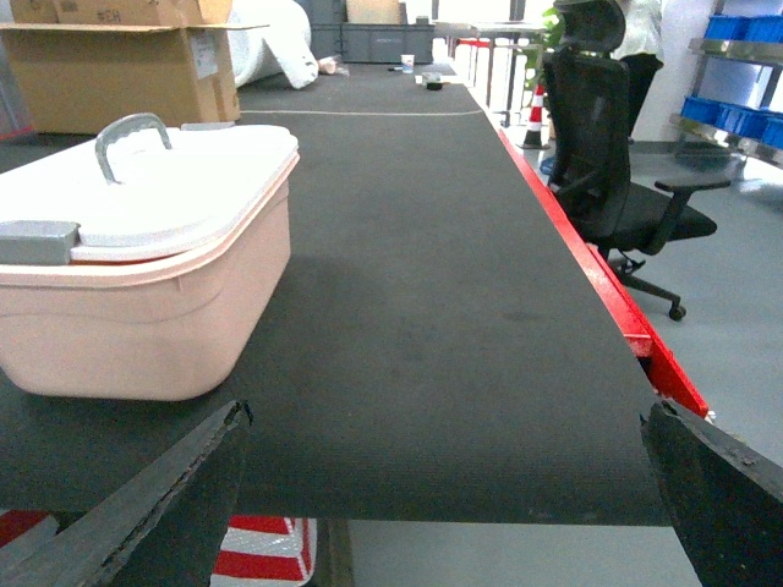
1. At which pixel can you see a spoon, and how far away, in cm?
Not in this picture
